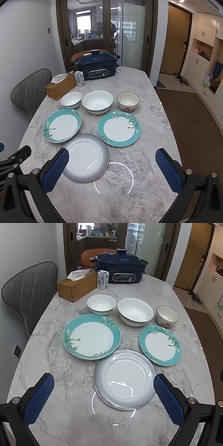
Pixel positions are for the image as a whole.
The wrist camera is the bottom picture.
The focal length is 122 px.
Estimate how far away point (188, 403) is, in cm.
5.7
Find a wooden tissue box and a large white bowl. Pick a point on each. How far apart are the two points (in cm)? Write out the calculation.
Wooden tissue box: pixel (77, 285), depth ≈ 58.1 cm
Large white bowl: pixel (135, 312), depth ≈ 60.8 cm
Gap across the image ≈ 33.5 cm
Depth gap = 60.8 - 58.1 = 2.7 cm
Straight-line distance = √(gap across the image² + depth gap²) = √(33.5² + 2.7²) = 33.6 cm
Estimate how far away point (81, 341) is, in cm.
48.6
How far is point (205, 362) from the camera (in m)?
0.447
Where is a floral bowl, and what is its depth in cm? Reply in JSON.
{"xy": [167, 316], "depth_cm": 59.3}
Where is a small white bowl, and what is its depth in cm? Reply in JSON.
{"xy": [100, 304], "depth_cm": 60.4}
